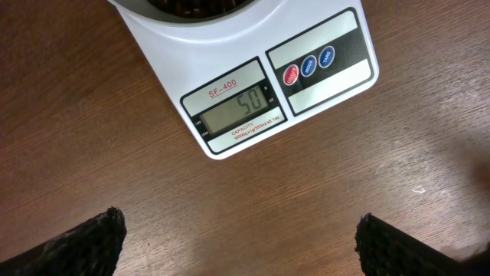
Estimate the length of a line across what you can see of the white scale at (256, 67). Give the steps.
Real span ~ 16.5 cm
Opposite edges: (159, 79), (376, 79)
Span in the image = 376 - 159 = 217 px
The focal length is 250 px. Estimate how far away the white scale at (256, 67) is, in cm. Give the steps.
Depth = focal length * real span / span in the image = 250 * 16.5 / 217 = 19.0 cm
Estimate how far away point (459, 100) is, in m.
0.209
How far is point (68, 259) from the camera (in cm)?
7.0
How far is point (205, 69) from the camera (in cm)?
18.4
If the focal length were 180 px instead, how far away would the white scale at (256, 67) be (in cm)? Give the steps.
Depth = focal length * real span / span in the image = 180 * 16.5 / 217 = 13.7 cm
